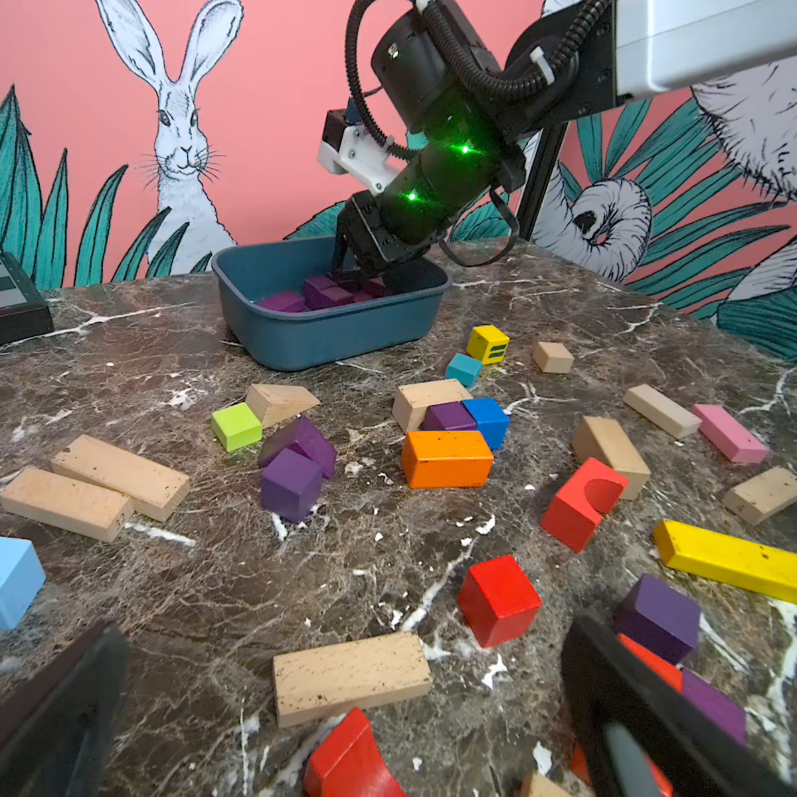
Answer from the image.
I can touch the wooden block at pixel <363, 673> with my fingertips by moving 0.4 inches right, 4.8 inches down and 2.8 inches forward.
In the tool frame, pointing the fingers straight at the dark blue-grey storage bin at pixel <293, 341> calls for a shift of 1.7 inches left and 2.4 inches down.
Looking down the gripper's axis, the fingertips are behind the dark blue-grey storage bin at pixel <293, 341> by 12.6 inches.
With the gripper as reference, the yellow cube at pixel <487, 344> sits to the right.
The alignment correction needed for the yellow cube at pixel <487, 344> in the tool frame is 5.9 inches right and 3.3 inches down.
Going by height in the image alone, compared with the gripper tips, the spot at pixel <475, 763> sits lower.
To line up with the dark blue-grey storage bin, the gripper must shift left.
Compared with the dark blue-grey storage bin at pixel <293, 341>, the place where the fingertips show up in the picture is lower.
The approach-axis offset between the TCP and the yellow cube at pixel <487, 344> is 14.5 inches.
